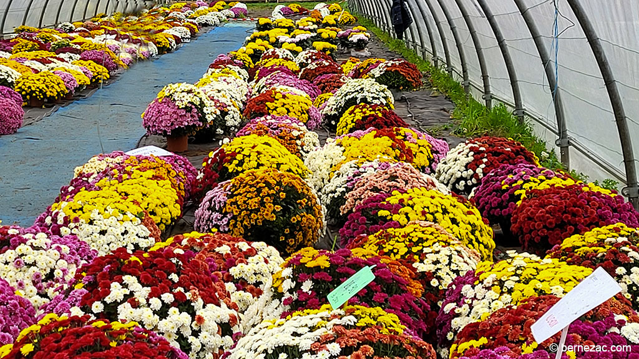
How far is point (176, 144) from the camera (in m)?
7.254
